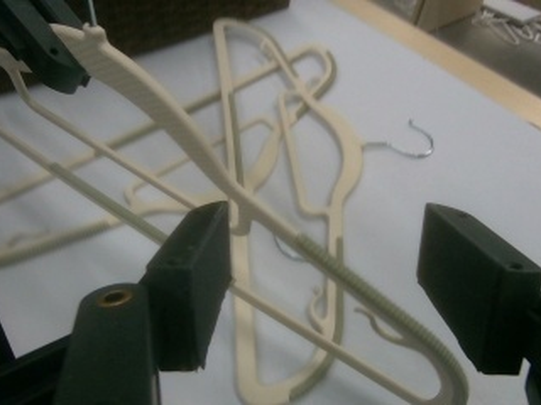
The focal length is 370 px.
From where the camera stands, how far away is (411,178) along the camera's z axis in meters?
0.333

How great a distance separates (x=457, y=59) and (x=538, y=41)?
6.264 ft

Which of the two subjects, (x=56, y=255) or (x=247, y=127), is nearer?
(x=56, y=255)

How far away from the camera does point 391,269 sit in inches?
10.87

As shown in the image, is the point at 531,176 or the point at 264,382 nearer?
the point at 264,382

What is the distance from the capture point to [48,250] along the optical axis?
27.4 centimetres

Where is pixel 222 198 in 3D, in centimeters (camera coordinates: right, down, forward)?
(-3.9, -0.4, 30.8)

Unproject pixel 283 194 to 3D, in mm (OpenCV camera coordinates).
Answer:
(11, -7, 315)

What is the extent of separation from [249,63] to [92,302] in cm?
40.5

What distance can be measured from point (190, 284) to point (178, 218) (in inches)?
9.20

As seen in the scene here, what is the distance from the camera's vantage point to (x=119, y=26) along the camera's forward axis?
0.389 metres

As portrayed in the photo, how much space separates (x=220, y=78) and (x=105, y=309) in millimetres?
376

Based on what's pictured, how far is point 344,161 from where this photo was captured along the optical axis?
1.113 feet

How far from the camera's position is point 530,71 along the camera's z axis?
1680 mm

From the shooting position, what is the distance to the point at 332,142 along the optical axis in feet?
1.170

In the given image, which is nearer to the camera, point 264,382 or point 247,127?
point 264,382

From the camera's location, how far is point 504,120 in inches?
15.42

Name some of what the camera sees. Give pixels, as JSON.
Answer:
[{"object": "hanger", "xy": [188, 134]}]
